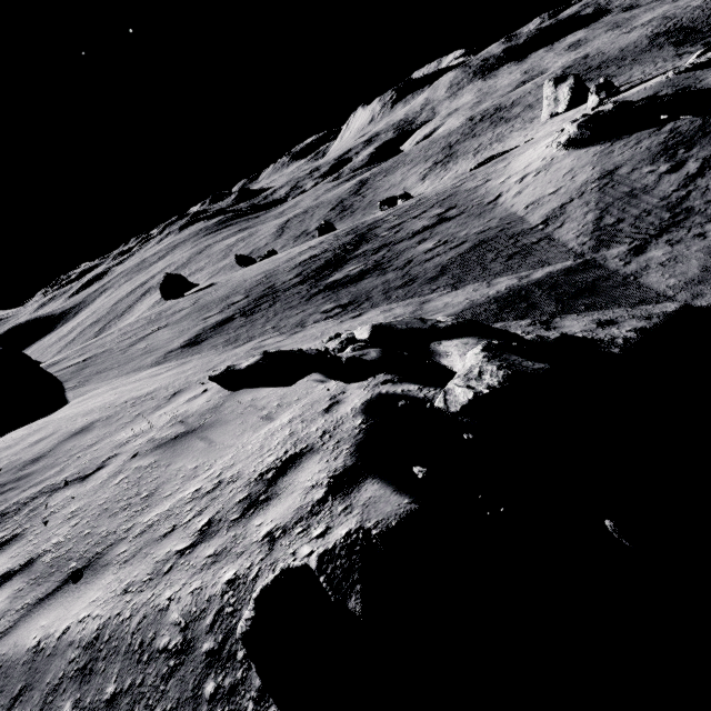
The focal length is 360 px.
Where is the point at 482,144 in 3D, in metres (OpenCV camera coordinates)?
(20.75, -34.35, 58.00)

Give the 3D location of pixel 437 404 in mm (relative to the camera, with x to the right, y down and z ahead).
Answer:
(719, 435, 3129)

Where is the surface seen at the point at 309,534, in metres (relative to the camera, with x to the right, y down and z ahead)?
(-0.31, 1.21, 2.40)

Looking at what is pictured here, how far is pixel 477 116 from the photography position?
79562 millimetres

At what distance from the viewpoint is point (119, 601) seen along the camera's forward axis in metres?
2.66

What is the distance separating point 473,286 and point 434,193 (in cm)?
1633

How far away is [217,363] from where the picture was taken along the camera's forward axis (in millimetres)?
10102

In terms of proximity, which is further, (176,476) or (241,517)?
(176,476)

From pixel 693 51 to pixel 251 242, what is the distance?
77033mm

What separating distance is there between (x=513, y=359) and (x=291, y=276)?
57.6 feet

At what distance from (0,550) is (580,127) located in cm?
2526

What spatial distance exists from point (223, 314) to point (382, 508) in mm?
16398

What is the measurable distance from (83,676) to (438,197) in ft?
83.6

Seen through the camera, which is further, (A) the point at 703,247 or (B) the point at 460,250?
(B) the point at 460,250

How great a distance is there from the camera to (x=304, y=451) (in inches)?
151

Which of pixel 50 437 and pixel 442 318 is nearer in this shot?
pixel 442 318

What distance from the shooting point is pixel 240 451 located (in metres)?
4.88

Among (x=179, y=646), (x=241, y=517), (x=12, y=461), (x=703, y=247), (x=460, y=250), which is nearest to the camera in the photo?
(x=179, y=646)

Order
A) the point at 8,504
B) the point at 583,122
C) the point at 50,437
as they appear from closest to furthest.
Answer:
1. the point at 8,504
2. the point at 50,437
3. the point at 583,122

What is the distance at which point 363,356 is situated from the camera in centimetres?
444

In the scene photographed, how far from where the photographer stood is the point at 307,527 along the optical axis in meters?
2.50

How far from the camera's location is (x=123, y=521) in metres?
4.16

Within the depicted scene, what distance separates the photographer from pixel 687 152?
13.5 m
